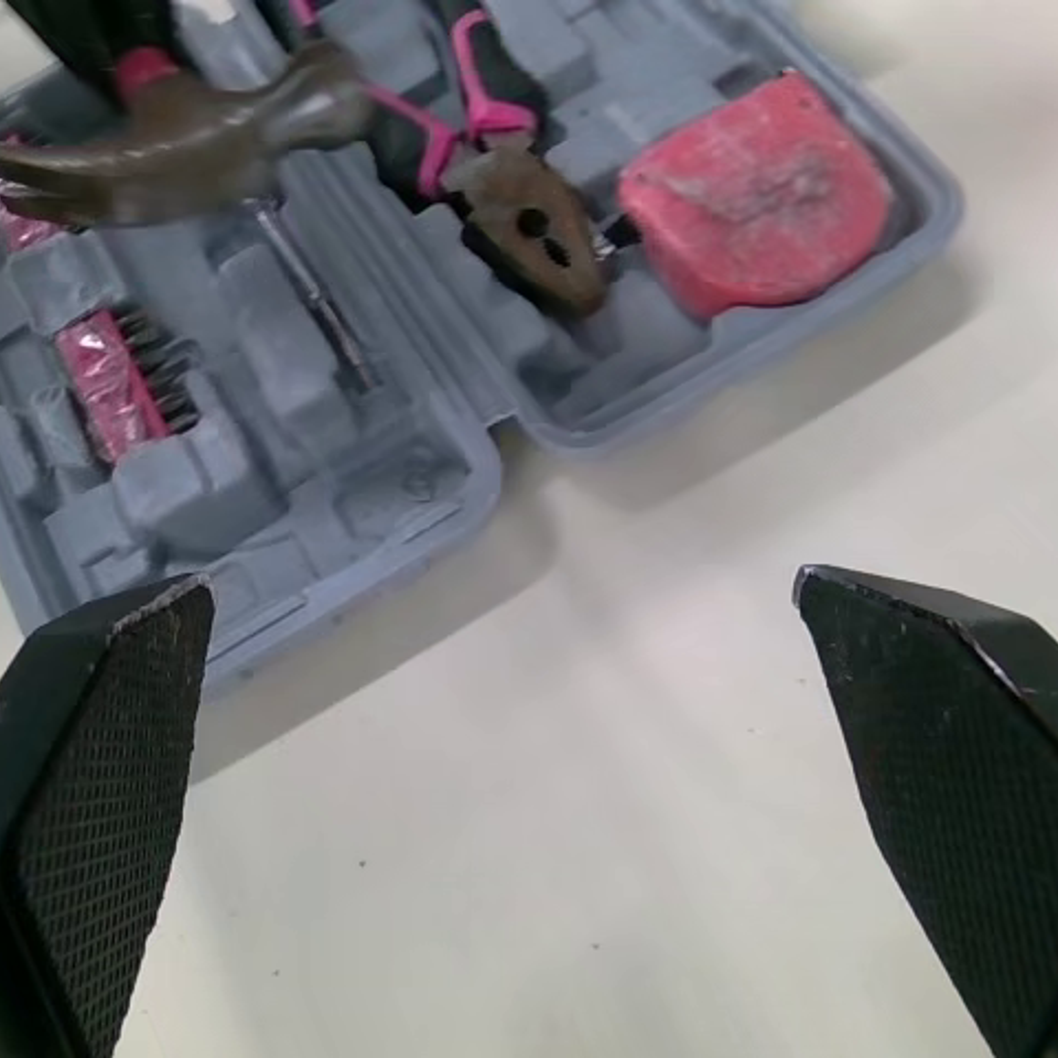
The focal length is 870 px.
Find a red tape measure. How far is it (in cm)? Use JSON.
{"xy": [754, 190], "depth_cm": 20.8}
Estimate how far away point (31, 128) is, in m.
0.27
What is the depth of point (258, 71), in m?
0.25
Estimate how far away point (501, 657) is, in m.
0.20
